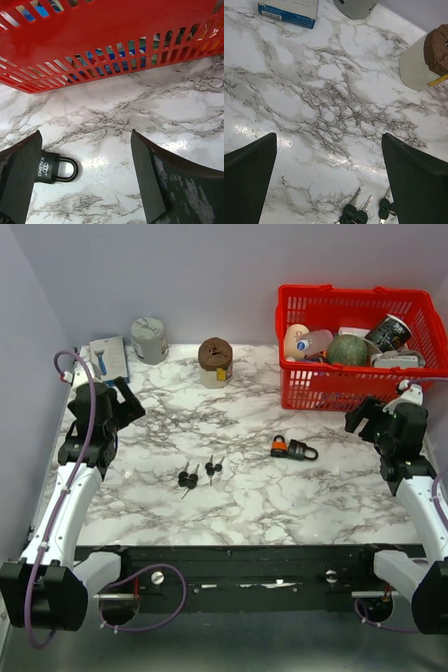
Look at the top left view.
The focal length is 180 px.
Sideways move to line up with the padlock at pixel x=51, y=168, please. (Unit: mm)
left 65

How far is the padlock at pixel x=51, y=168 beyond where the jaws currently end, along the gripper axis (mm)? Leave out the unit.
47

